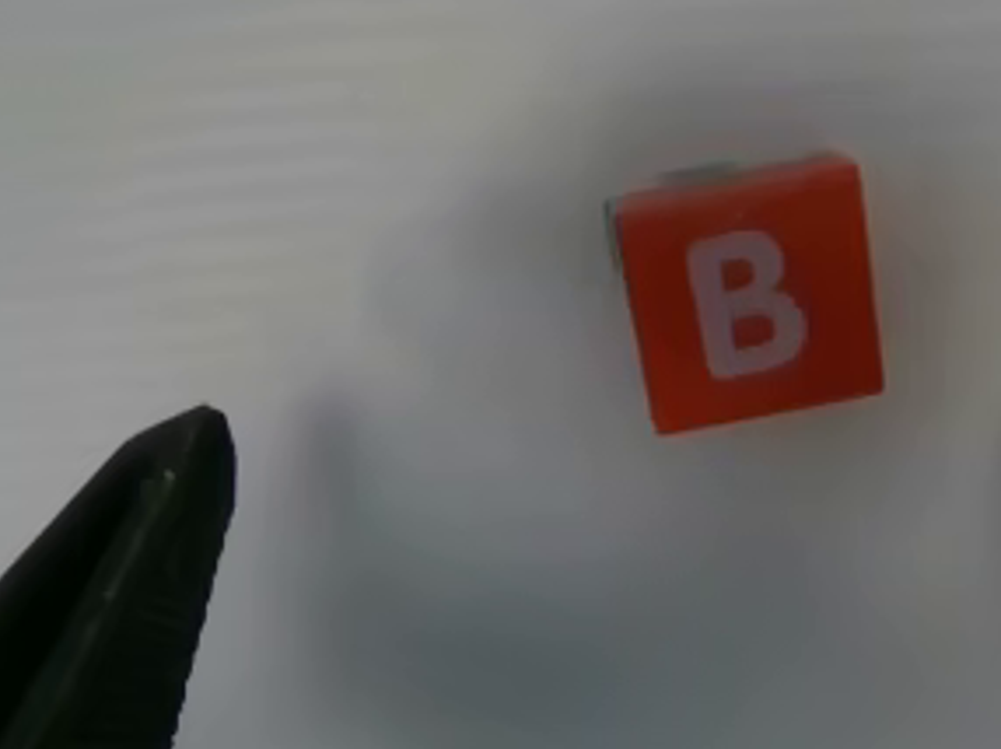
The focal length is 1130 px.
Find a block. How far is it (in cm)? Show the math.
Position in the image: (740, 243)
Opposite edges: (729, 171), (776, 411)
Span in the image = sqrt((776 - 729)^2 + (411 - 171)^2) = 245 px
Physical span: about 3.1 cm
Depth = focal length * physical span / span in the image = 1130 * 3.1 / 245 = 14.3 cm
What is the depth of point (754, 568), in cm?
17.1
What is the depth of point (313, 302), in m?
0.157
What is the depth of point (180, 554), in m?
0.109
